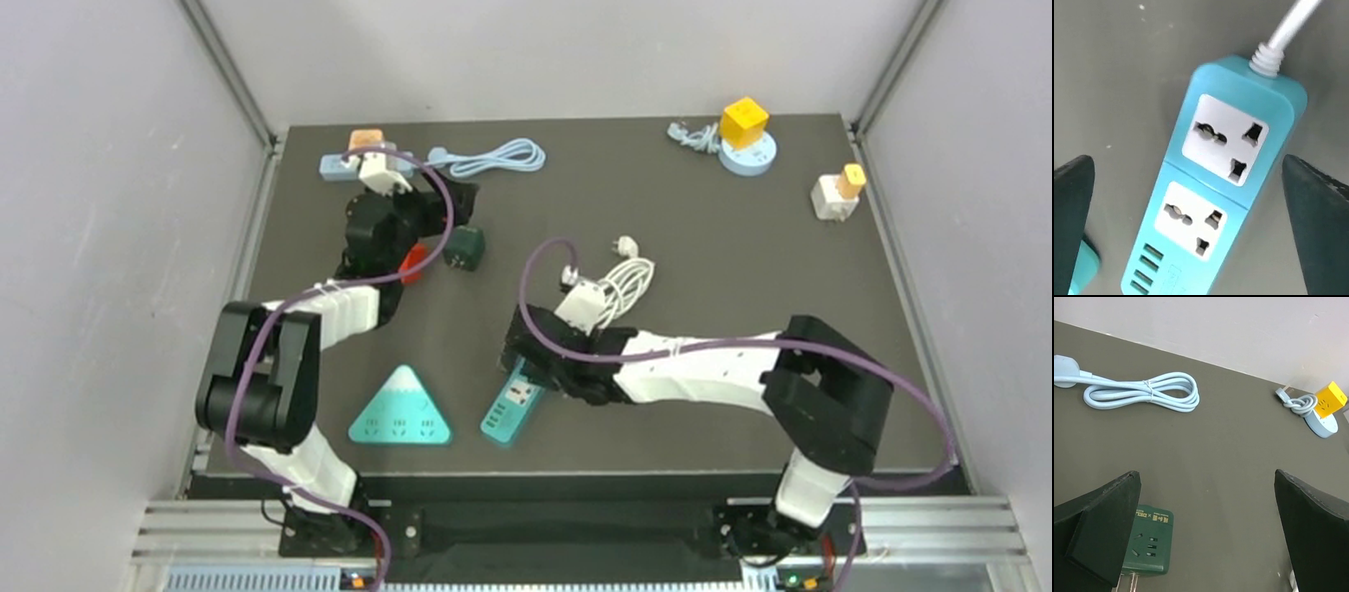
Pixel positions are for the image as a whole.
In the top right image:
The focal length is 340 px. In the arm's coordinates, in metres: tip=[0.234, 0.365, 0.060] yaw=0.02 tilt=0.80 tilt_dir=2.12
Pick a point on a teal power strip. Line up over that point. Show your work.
Teal power strip: pixel (1231, 132)
Where the gripper would land: (1205, 151)
Error right in the picture ~ 0.013 m
Error up in the picture ~ 0.011 m
Picture right, in the arm's axes = (cos(yaw), sin(yaw)) = (cos(0.02), sin(0.02)) = (1.000, 0.020)
Picture up, in the arm's axes = (-sin(yaw), cos(yaw)) = (-0.020, 1.000)
Move = error right * picture right + error up * picture up = 0.013 * (1.000, 0.020) + 0.011 * (-0.020, 1.000) = (0.013, 0.011) m
Target = tip + move = (0.234, 0.365) + (0.013, 0.011) = (0.247, 0.376) m
Distance to move = sqrt(0.013**2 + 0.011**2) = 0.017 m
Lined up before the move (within 0.02 m)? 0.017 < 0.02, so yes
